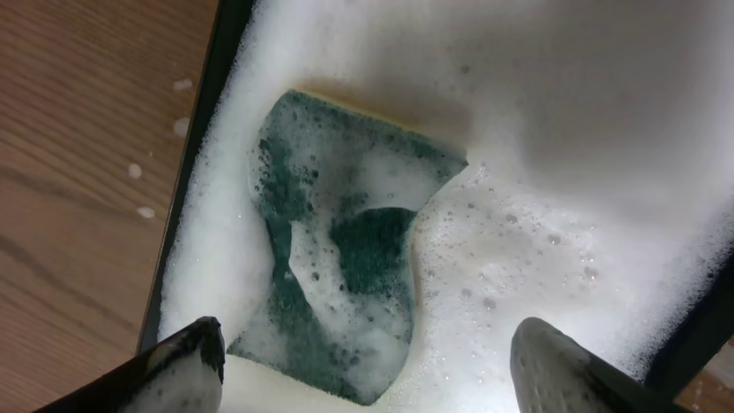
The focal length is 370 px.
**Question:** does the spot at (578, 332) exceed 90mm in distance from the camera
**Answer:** Yes

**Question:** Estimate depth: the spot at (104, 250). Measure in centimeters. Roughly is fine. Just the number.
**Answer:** 20

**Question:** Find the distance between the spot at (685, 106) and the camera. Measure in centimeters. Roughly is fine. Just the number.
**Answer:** 13

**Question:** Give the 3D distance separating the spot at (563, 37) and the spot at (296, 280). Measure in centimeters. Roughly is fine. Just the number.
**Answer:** 13

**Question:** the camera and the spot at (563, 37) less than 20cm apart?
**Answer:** Yes

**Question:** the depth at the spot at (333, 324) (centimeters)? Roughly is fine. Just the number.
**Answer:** 15

